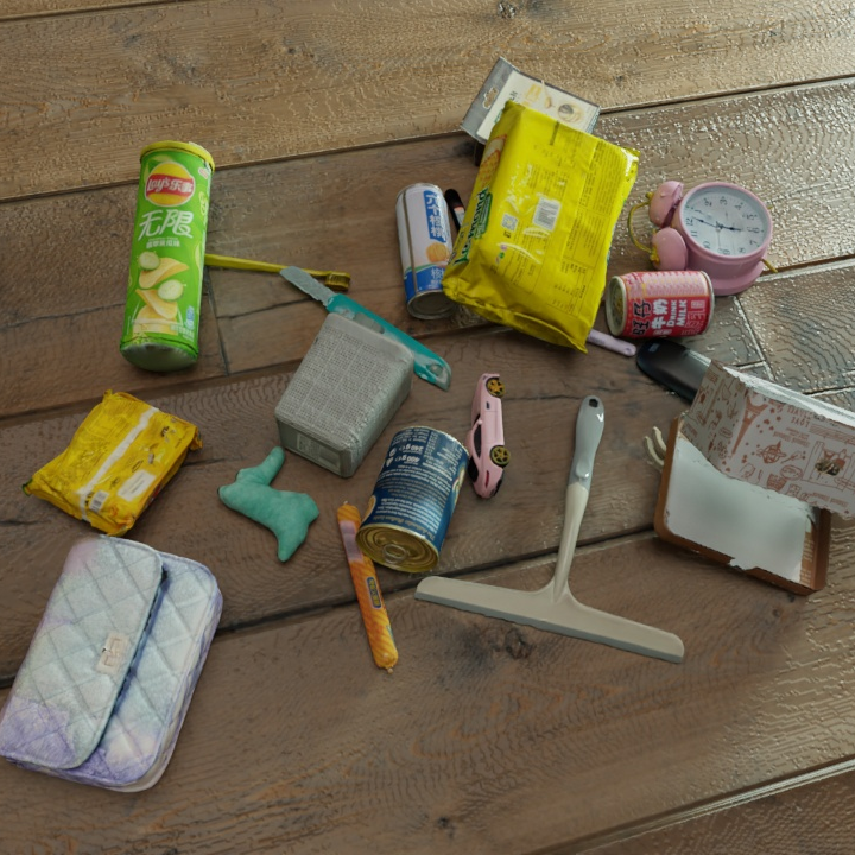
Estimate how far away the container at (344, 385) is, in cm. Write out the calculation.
Edges: (380, 332), (308, 459)
True span: about 13.4 cm
Apparent span = sqrt((380 - 308)^2 + (459 - 332)^2) = 146 px
Focal length: about 1090 px
Depth = focal length * true span / apparent span = 1090 * 13.4 / 146 = 100.0 cm
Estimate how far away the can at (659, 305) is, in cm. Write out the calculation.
Edges: (605, 307), (714, 301)
True span: about 11.0 cm
Apparent span = sqrt((714 - 605)^2 + (307 - 301)^2) = 109 px
Depth = focal length * true span / apparent span = 1090 * 11.0 / 109 = 110.0 cm
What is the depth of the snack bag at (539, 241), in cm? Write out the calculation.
Edges: (575, 128), (510, 327)
True span: about 20.8 cm
Apparent span = sqrt((575 - 510)^2 + (327 - 128)^2) = 209 px
Depth = focal length * true span / apparent span = 1090 * 20.8 / 209 = 108.5 cm
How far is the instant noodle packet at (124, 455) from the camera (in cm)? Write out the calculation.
Edges: (161, 410), (71, 516)
True span: about 12.4 cm
Apparent span = sqrt((161 - 71)^2 + (516 - 410)^2) = 139 px
Depth = focal length * true span / apparent span = 1090 * 12.4 / 139 = 97.2 cm
